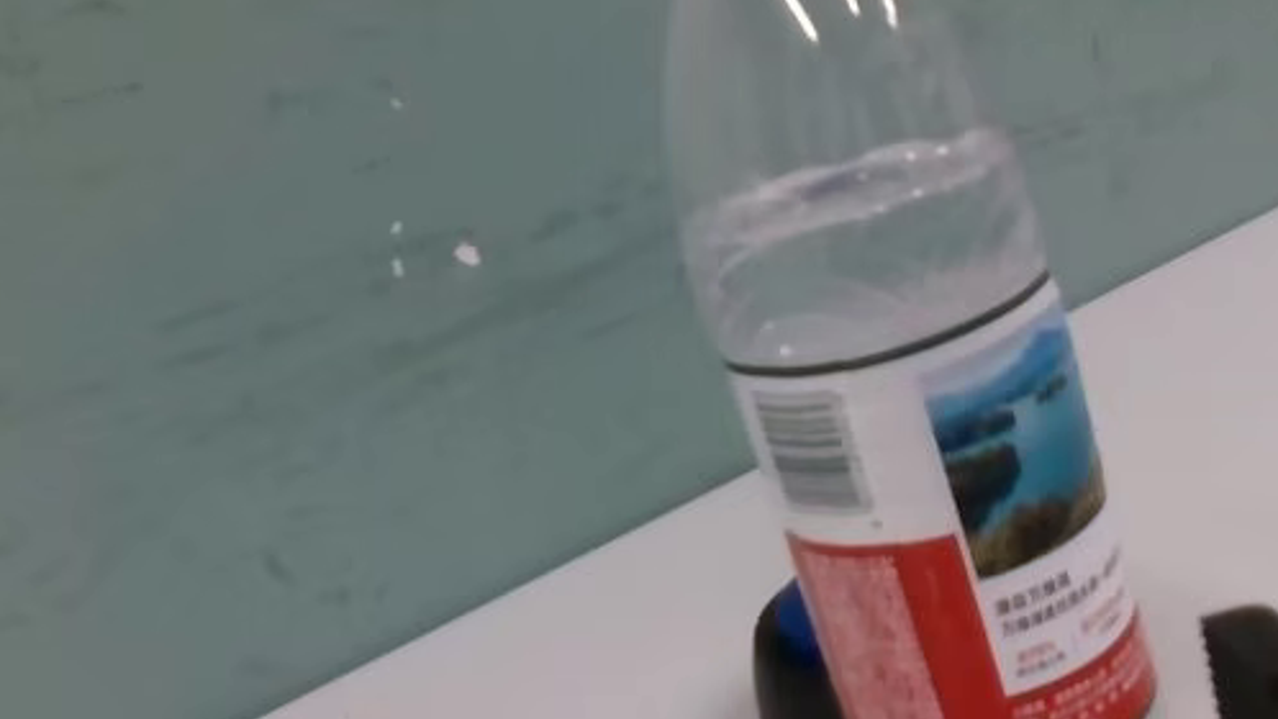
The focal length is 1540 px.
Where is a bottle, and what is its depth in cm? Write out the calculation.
Location: (858, 227)
Endpoints: (733, 379), (1050, 283)
Size in pixels = sqrt((1050 - 733)**2 + (379 - 283)**2) = 331 px
Actual size ~ 6.0 cm
Distance = focal length * actual size / size in pixels = 1540 * 6.0 / 331 = 27.9 cm
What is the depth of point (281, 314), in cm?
53.4
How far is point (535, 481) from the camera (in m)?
0.58
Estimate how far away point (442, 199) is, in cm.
55.1
